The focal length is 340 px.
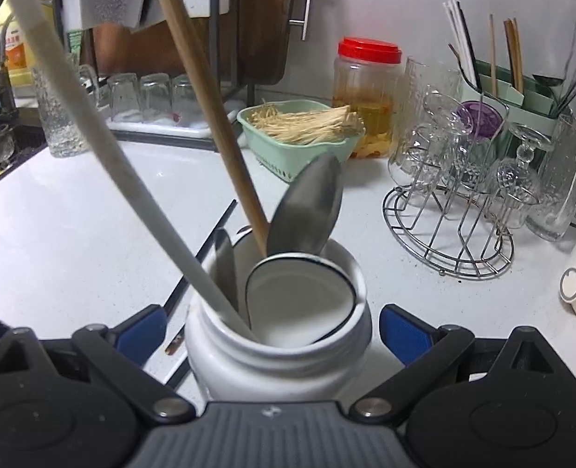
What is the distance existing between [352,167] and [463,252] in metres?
0.198

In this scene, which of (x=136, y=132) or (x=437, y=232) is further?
(x=136, y=132)

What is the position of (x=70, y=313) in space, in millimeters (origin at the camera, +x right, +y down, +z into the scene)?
(-187, 70, 249)

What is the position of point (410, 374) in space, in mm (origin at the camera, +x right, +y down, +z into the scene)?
(27, 31, 68)

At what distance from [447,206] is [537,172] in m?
0.133

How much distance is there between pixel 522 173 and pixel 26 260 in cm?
55.0

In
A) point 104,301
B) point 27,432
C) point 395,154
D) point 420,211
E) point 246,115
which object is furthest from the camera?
point 395,154

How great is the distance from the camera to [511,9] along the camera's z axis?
1.188 ft

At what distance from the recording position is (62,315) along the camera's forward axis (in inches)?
9.65

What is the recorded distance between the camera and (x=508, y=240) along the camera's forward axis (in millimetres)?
361

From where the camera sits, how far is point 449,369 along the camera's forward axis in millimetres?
73

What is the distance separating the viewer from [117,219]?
1.147 feet

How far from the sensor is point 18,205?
354mm

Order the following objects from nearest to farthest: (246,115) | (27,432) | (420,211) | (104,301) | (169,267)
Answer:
(27,432) → (104,301) → (169,267) → (420,211) → (246,115)

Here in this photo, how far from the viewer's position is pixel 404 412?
2.23 inches

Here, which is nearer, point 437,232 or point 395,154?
point 437,232

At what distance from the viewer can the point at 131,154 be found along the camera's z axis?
0.465 metres

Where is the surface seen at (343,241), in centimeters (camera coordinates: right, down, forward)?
(5.7, 0.7, 34.9)

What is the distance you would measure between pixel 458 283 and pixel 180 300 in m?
0.263

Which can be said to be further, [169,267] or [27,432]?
[169,267]

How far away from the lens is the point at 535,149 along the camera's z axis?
0.325 meters

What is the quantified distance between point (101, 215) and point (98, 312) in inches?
5.61

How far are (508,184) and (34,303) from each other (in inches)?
19.81
